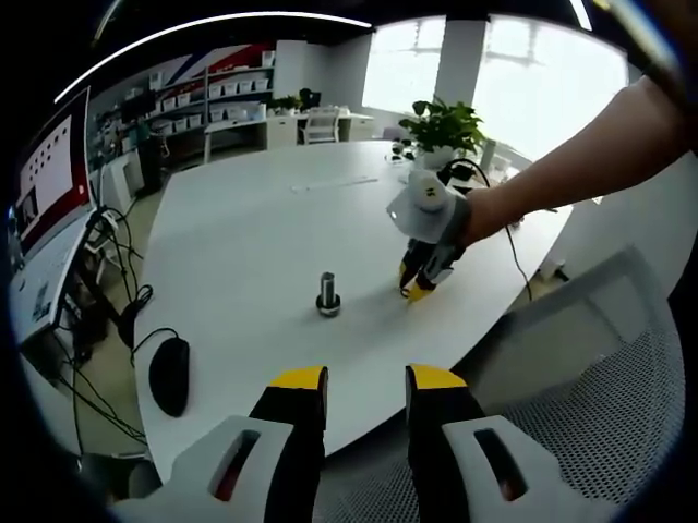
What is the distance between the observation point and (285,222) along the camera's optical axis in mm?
501

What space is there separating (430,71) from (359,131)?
5.192ft

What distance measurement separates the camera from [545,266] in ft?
5.927

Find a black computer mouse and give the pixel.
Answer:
[169, 374]

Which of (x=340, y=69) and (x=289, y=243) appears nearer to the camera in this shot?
(x=289, y=243)

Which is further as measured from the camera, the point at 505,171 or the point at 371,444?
the point at 505,171

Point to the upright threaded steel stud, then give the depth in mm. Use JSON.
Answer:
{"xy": [328, 294], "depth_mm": 306}

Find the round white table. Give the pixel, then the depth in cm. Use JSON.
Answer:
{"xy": [251, 240], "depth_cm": 44.3}

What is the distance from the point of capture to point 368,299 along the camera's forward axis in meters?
0.360

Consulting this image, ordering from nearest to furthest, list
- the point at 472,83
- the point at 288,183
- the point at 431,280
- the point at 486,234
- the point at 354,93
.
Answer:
the point at 486,234
the point at 431,280
the point at 288,183
the point at 472,83
the point at 354,93

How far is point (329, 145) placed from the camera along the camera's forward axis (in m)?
1.128

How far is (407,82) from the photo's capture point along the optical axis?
2.978m

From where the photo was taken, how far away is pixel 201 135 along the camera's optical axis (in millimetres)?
3716

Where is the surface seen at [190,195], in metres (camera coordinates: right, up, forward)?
(-0.573, 0.229, 0.591)

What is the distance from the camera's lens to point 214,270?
364 millimetres

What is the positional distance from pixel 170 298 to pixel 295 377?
369 mm

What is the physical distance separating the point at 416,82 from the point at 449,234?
4005mm

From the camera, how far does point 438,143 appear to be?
90.2cm

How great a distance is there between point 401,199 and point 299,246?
257mm

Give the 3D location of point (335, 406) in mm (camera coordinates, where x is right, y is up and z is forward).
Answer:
(-30, -165, 228)
